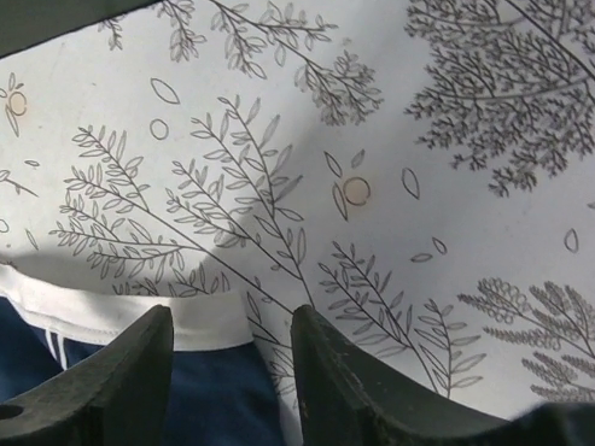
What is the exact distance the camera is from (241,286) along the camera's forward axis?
156 millimetres

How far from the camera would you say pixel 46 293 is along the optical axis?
167 millimetres

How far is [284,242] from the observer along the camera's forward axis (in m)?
0.152

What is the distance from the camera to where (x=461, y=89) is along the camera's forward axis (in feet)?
0.446

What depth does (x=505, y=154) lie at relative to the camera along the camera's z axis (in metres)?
0.135

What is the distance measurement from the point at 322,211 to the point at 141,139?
61mm

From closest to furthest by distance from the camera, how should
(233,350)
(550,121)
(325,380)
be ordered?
(325,380)
(550,121)
(233,350)

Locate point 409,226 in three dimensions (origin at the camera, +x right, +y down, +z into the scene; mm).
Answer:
(29, 1, 143)

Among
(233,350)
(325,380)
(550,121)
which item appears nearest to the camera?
(325,380)

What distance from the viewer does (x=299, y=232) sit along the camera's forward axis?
0.150m

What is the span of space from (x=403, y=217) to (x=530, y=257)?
1.25 inches

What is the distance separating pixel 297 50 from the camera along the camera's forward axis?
144mm

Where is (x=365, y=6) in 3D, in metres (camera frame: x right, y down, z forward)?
(0.017, -0.055, 0.139)

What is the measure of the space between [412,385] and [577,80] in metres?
0.085

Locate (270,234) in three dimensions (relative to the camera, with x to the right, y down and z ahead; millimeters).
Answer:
(-8, 3, 152)

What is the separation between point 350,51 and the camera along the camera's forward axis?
0.463 feet

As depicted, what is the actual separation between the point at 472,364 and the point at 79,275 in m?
0.126

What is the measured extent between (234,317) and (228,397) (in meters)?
0.025

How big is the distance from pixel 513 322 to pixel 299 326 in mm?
55

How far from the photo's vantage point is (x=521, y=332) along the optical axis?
139 millimetres

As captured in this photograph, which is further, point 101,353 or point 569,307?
point 569,307

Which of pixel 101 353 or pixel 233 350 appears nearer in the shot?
pixel 101 353

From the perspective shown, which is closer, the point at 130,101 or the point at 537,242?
the point at 537,242
